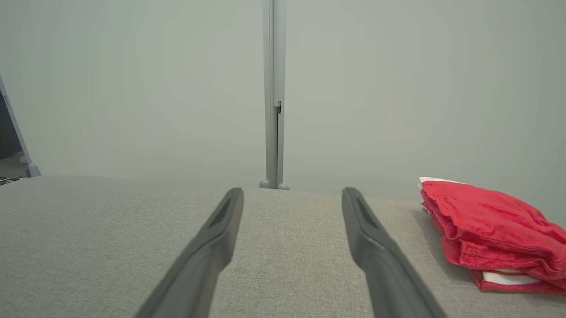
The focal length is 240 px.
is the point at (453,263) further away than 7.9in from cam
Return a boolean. True
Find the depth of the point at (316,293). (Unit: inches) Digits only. 9.3
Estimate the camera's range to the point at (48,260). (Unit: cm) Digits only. 27.2
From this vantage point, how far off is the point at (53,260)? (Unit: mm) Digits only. 272
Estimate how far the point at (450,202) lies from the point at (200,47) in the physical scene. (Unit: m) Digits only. 0.734
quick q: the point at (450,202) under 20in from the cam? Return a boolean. True
